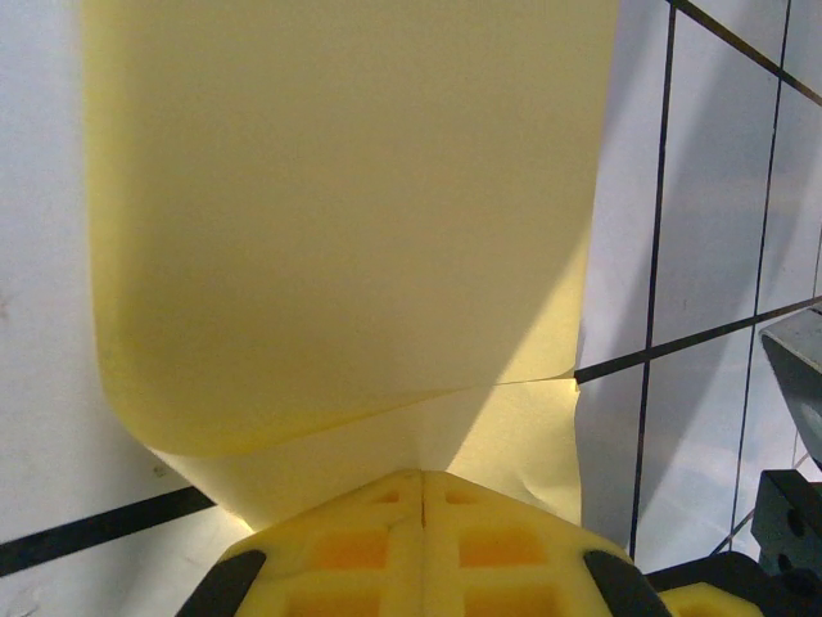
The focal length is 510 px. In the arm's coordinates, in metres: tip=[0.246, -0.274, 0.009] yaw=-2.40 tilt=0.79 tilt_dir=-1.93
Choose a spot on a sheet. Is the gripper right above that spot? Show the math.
Sheet: pixel (347, 219)
Where the gripper would land: (409, 493)
Gap right in the picture ≈ -0.014 m
Gap up in the picture ≈ 0.050 m
Picture right, in the arm's axes = (cos(yaw), sin(yaw)) = (cos(-2.40), sin(-2.40)) = (-0.737, -0.675)
Picture up, in the arm's axes = (-sin(yaw), cos(yaw)) = (0.675, -0.737)
Move = gap right × picture right + gap up × picture up = -0.014 × (-0.737, -0.675) + 0.050 × (0.675, -0.737) = (0.044, -0.027) m
Goal = tip + move = (0.246, -0.274) + (0.044, -0.027) = (0.290, -0.301) m
Distance to move = √(0.044² + (-0.027)²) = 0.052 m
Lined up (within 0.02 m)? 0.052 ≥ 0.02, so no
